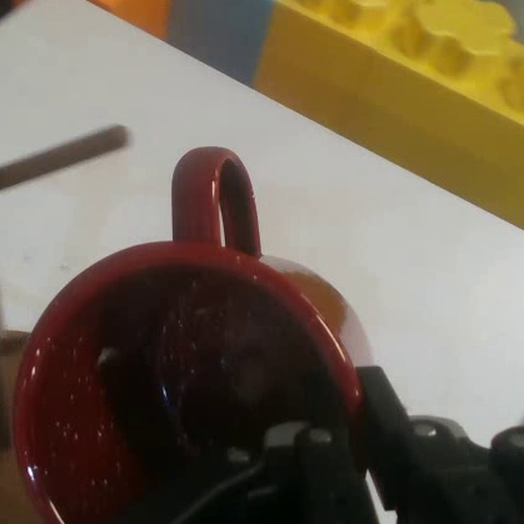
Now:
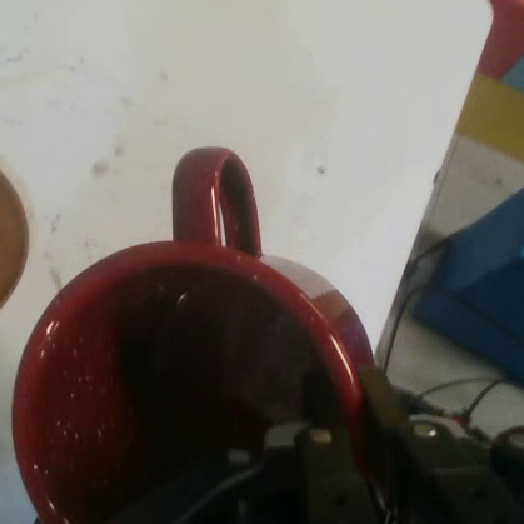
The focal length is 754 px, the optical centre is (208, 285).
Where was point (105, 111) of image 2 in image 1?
hidden
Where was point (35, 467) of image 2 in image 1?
on the gripper
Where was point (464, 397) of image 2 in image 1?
out of view
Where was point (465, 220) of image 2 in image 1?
out of view
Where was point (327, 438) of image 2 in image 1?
on the gripper
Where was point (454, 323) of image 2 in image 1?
out of view
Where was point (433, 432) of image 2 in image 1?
on the gripper
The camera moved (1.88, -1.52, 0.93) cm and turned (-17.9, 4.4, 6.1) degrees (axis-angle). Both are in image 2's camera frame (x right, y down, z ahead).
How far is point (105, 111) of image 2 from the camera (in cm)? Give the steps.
Match in image 1: hidden, so can't triangulate
Depth by eye ≈ 56.9 cm
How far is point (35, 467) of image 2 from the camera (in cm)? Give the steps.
Match in image 1: it moves with the camera, so can't triangulate
Depth by eye ≈ 19.5 cm
